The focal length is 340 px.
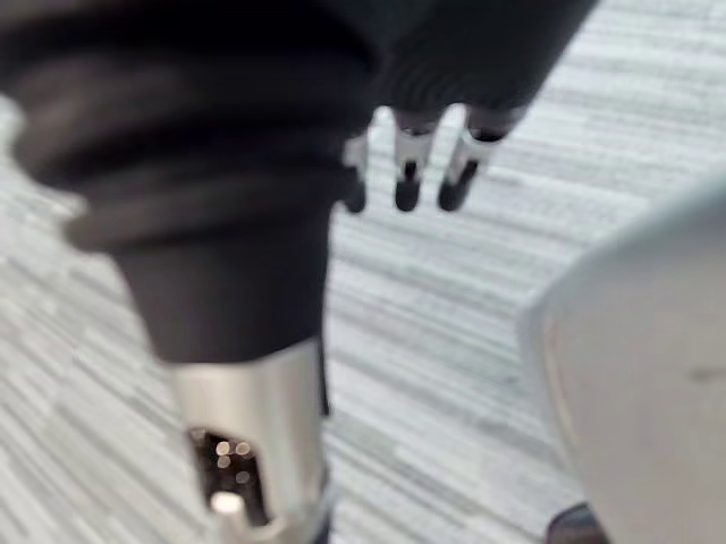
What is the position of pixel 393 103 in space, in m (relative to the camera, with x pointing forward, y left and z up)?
(0.118, -0.014, 0.062)

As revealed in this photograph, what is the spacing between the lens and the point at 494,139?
0.504 ft

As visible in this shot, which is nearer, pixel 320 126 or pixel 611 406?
pixel 320 126

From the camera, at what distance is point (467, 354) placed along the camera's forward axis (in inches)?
21.62

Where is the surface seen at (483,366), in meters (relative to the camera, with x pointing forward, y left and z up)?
(0.540, -0.205, -0.129)

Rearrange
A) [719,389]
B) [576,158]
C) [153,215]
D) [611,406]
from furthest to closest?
[576,158] → [611,406] → [719,389] → [153,215]

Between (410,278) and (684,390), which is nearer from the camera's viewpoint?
(684,390)

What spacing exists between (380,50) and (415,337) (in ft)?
1.798

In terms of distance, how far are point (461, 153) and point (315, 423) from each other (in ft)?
0.521

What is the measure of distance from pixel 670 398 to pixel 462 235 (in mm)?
429

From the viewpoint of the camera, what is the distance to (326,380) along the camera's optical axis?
3.14 inches

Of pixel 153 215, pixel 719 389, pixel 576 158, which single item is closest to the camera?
pixel 153 215

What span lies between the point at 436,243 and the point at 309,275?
571mm

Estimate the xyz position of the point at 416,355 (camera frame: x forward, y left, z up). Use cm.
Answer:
(57.5, -10.6, -11.8)

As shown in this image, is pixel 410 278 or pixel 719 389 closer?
pixel 719 389

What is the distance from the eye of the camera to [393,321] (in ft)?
1.959

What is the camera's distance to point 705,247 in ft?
0.608

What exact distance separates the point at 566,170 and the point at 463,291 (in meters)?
0.252

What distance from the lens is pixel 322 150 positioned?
0.152 feet

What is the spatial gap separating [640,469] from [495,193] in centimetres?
47.1

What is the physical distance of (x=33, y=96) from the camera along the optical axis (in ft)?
0.117

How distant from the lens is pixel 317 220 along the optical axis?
0.048 m

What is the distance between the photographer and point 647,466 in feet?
0.620
